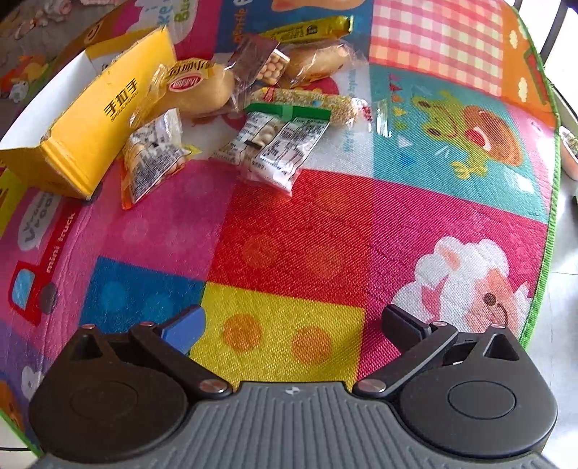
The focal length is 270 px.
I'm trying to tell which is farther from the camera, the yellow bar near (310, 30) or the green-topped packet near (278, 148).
The yellow bar.
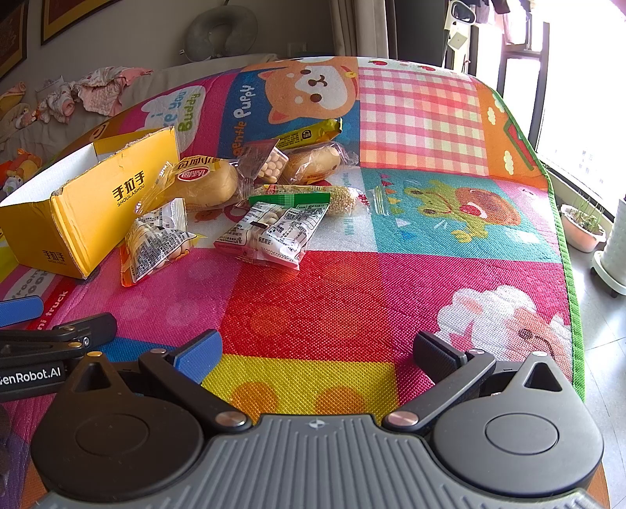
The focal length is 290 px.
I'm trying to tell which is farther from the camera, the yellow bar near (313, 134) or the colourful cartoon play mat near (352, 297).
The yellow bar.
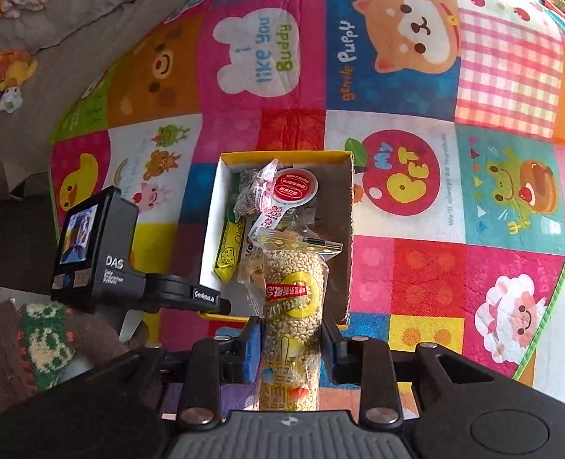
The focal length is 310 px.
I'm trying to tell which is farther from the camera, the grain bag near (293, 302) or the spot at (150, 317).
The spot at (150, 317).
